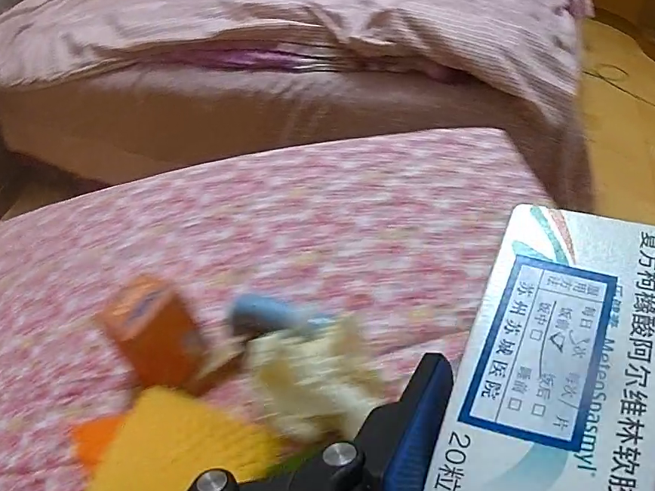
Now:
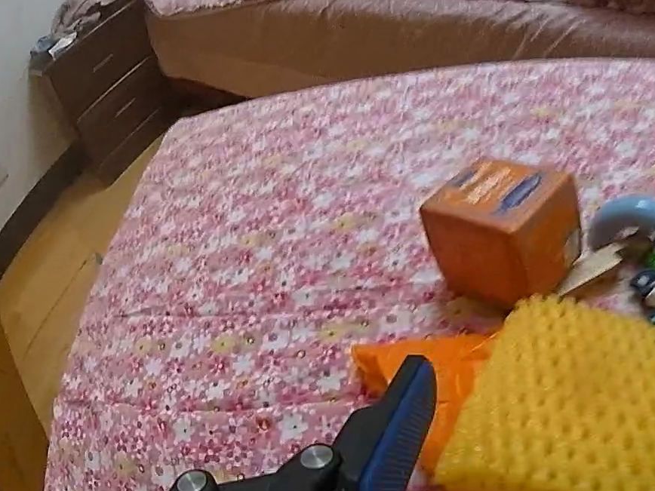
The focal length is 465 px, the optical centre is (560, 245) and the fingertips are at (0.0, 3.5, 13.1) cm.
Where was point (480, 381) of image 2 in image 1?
[111, 449]
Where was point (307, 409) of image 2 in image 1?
[58, 472]
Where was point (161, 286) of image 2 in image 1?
out of view
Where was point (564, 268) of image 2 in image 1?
[188, 360]
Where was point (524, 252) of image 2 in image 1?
[144, 353]
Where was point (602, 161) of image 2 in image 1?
[260, 255]
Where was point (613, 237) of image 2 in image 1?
[240, 329]
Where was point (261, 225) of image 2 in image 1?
[35, 328]
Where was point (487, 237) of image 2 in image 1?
[120, 342]
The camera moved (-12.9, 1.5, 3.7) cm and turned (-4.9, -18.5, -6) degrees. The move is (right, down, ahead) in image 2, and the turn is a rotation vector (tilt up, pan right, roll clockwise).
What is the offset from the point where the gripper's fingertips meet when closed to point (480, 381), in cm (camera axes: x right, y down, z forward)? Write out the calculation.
In image 1: (111, 449)
Lens distortion: too large to triangulate
Estimated depth ≈ 13.6 cm
Right of the camera ≈ -2.4 cm
Down from the camera ≈ 4.2 cm
Offset = (right, down, depth) - fingertips = (-2.4, 4.2, 13.6) - (0.0, 3.5, 13.1) = (-2.4, 0.7, 0.5) cm
Between the fingers? maybe
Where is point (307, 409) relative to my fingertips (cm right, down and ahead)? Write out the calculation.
In image 1: (58, 472)
Lens distortion: too large to triangulate
Estimated depth ≈ 16.3 cm
Right of the camera ≈ -10.5 cm
Down from the camera ≈ 6.8 cm
Offset = (right, down, depth) - fingertips = (-10.5, 6.8, 16.3) - (0.0, 3.5, 13.1) = (-10.5, 3.3, 3.2) cm
Between the fingers? no
